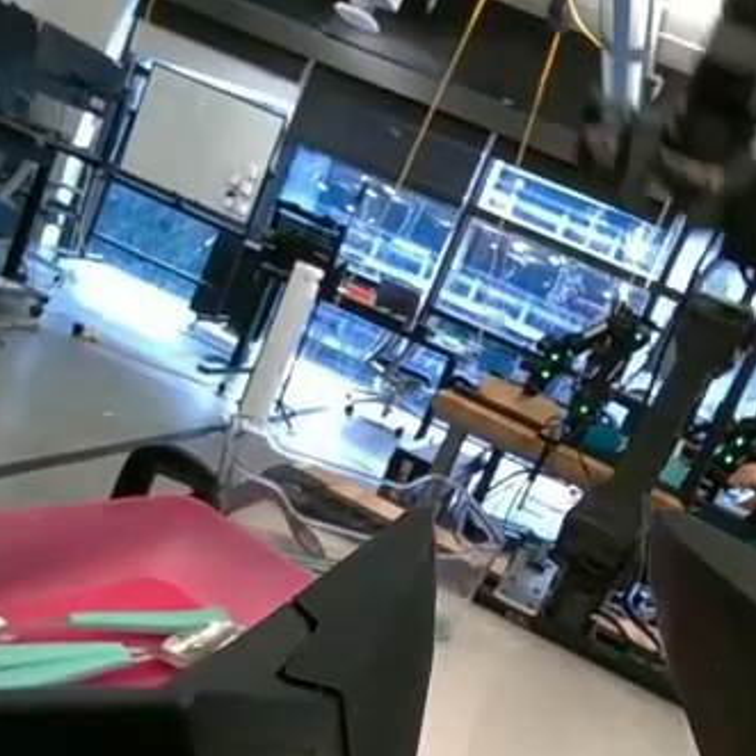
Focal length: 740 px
The gap between the jaw tips and the teal-handled spoons seen at (37, 640) is about 0.44 meters.
